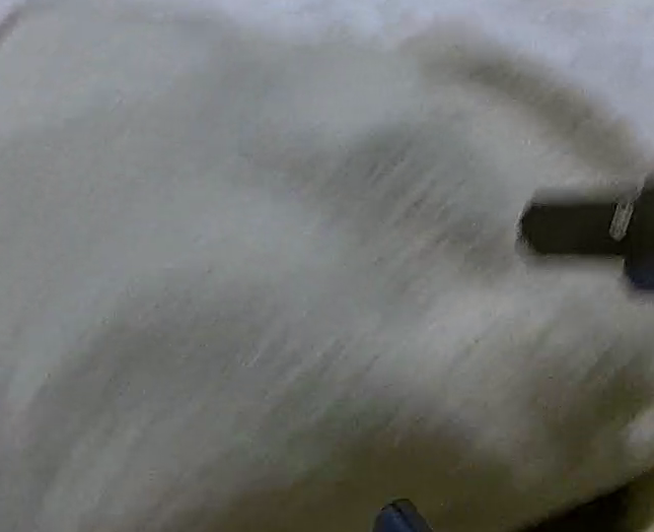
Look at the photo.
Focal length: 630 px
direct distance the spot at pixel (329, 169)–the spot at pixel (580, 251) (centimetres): 15.8
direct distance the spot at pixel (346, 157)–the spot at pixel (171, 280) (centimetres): 10.8
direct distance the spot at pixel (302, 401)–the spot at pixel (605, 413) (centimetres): 13.4
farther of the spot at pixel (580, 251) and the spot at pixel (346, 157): spot at pixel (346, 157)
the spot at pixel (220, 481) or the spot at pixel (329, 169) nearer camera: spot at pixel (220, 481)
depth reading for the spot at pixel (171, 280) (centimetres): 25.4
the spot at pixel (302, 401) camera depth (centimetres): 22.8
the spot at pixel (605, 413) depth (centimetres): 24.8
